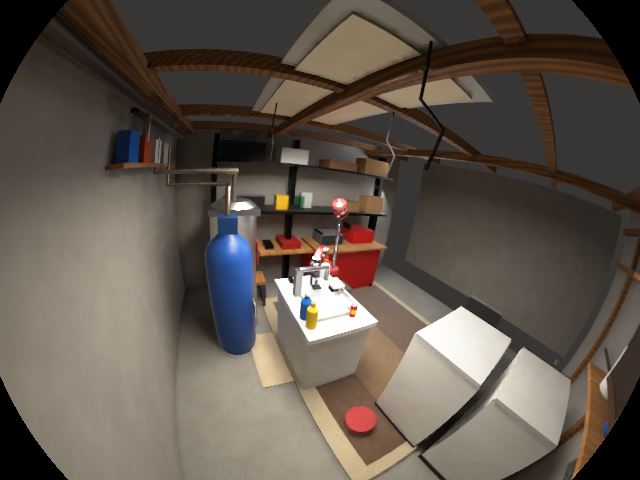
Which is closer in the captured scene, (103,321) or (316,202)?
(103,321)

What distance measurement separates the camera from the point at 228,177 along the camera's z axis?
110.02 inches

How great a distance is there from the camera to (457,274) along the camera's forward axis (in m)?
4.040

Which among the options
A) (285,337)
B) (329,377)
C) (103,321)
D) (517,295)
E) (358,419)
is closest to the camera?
(103,321)

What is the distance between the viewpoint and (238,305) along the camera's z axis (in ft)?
5.988

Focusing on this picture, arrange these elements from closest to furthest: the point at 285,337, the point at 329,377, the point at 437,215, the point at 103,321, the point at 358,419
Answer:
the point at 103,321 < the point at 358,419 < the point at 329,377 < the point at 285,337 < the point at 437,215

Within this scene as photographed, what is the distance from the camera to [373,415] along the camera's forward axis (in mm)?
1371

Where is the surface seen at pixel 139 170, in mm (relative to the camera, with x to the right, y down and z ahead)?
(-1458, -562, 1183)

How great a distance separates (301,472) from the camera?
0.886m

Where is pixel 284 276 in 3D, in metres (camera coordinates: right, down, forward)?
(-0.597, 0.614, 3.456)

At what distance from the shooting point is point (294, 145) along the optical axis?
110.98 inches

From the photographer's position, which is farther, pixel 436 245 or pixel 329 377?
pixel 436 245

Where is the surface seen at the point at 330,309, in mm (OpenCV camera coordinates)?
(92, 609, 1766)

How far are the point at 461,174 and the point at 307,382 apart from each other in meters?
4.828

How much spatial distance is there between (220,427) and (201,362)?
0.826m

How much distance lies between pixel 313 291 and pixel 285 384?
104.1 centimetres

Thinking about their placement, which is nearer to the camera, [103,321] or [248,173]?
[103,321]

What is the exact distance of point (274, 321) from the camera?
266.2cm

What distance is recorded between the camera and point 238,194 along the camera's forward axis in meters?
2.910

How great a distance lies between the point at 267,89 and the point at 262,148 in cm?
140.8

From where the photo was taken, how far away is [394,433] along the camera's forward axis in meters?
1.229

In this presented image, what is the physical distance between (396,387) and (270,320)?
6.091 feet

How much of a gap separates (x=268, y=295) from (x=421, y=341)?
8.568 feet
